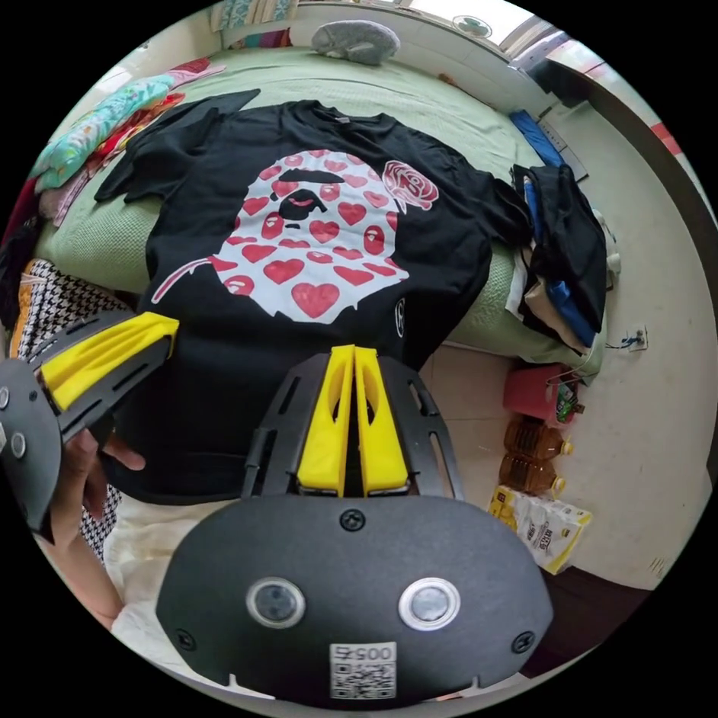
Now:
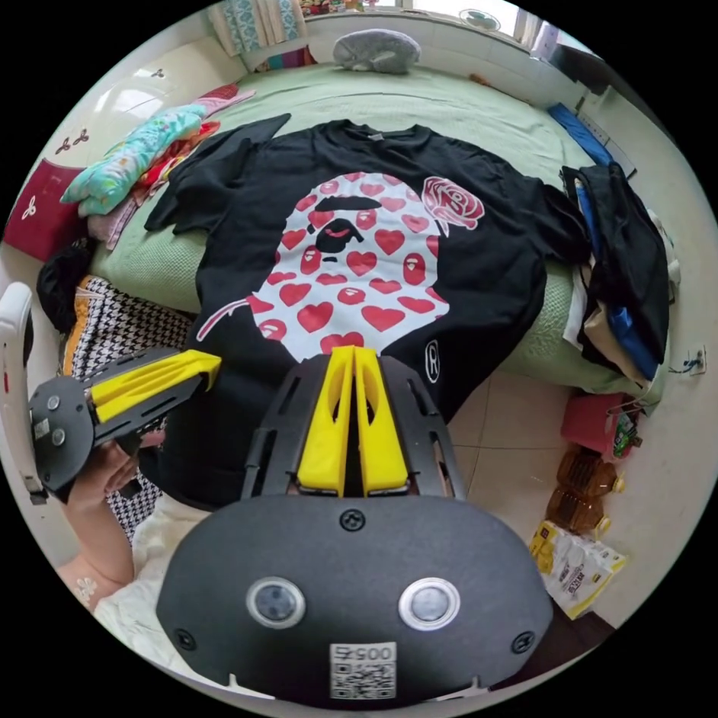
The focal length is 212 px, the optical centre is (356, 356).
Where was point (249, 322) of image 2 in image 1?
[213, 279]
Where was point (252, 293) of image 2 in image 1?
[212, 254]
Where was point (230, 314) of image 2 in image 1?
[191, 272]
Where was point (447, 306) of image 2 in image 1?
[405, 272]
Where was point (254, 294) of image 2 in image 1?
[215, 255]
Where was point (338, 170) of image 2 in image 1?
[303, 146]
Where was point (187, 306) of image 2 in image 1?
[128, 284]
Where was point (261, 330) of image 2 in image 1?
[227, 286]
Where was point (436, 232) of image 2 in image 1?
[395, 209]
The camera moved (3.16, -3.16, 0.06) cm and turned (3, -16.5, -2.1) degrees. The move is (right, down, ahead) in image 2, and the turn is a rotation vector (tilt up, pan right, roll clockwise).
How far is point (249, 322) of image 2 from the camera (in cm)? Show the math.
Same point in image 1: (213, 279)
Lens distortion: too large to triangulate
Depth by eye ~ 20.3 cm
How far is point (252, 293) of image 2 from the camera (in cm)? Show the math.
Same point in image 1: (212, 254)
Lens distortion: too large to triangulate
Depth by eye ~ 24.1 cm
